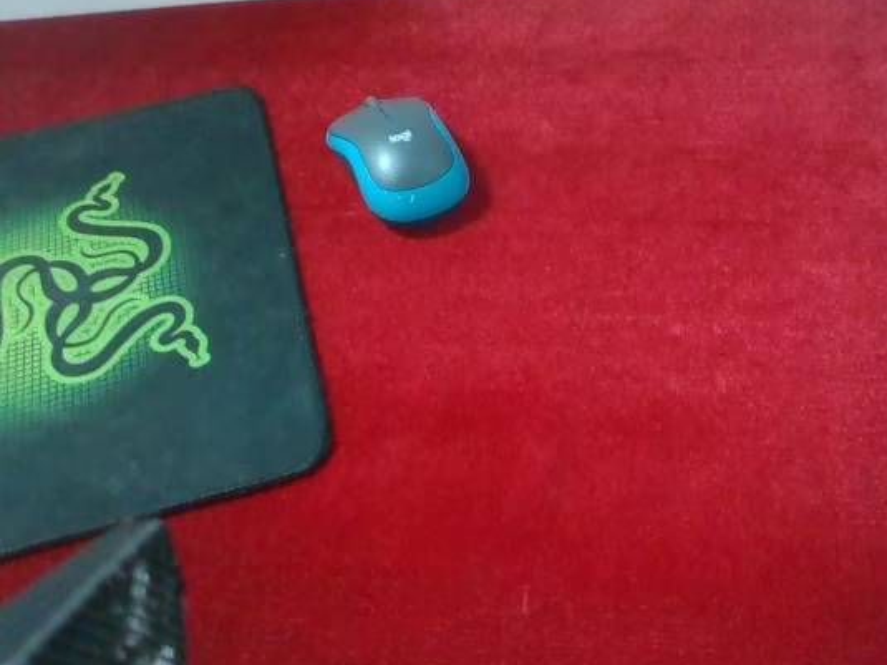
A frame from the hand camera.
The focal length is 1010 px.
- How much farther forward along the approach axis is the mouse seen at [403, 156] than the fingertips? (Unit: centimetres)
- 34.9 centimetres
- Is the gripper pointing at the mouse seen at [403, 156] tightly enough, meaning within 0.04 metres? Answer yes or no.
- no
